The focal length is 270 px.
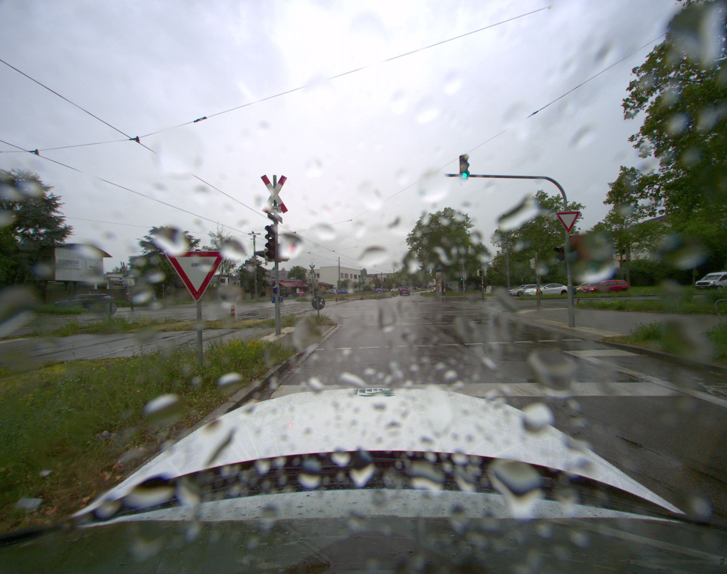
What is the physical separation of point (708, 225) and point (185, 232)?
100m

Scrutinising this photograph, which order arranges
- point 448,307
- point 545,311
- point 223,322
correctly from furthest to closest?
point 448,307 > point 545,311 > point 223,322

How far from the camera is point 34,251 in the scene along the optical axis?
35447 millimetres

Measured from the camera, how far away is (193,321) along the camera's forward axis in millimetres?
13511

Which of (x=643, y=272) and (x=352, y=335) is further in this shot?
(x=643, y=272)

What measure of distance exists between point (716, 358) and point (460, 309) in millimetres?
11793

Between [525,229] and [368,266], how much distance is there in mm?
23630

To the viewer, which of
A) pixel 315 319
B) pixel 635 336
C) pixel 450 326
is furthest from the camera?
pixel 315 319

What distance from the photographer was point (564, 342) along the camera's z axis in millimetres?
7045

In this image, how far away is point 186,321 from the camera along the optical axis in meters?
13.4

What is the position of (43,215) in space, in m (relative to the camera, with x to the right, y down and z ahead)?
(-42.84, -9.03, 35.80)

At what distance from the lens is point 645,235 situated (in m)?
36.1

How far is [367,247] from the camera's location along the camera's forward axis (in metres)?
35.9

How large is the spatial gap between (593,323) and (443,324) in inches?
199

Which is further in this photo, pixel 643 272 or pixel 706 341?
pixel 643 272

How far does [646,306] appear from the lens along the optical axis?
39.9 feet

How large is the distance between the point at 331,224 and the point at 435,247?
42.9 meters

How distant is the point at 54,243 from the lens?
122 ft

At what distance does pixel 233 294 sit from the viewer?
2094 inches

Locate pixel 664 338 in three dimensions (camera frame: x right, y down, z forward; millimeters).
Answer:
(6230, 1105, 5718)

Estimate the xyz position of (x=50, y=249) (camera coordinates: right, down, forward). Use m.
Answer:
(-45.44, -5.13, 38.90)

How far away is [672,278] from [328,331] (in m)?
71.8
